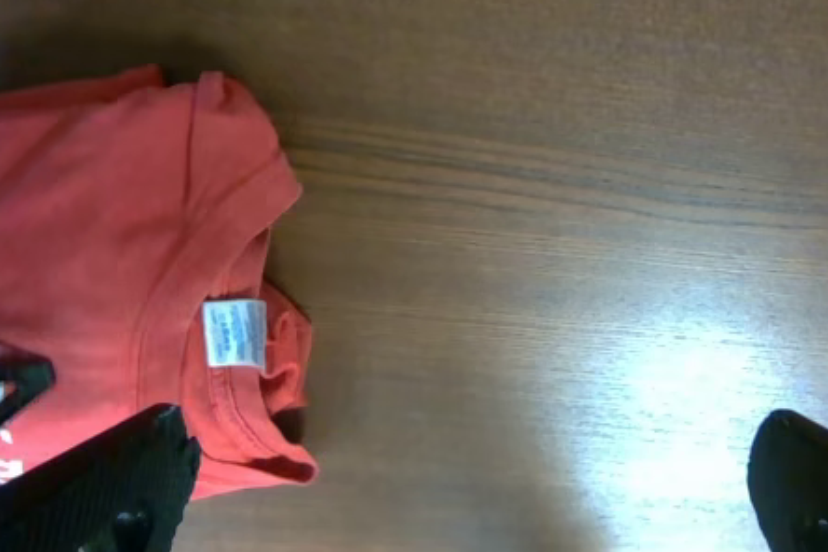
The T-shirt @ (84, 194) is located 26.1 centimetres from the end effector's fingertips.
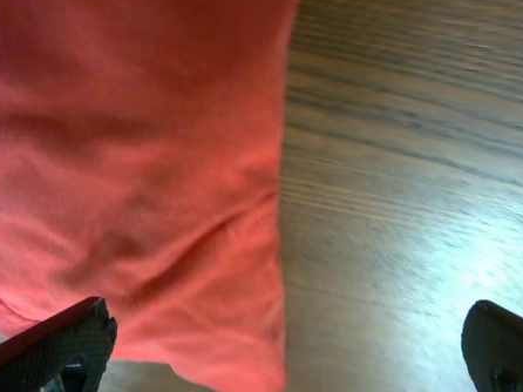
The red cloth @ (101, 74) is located 9.3 centimetres from the end effector's fingertips.
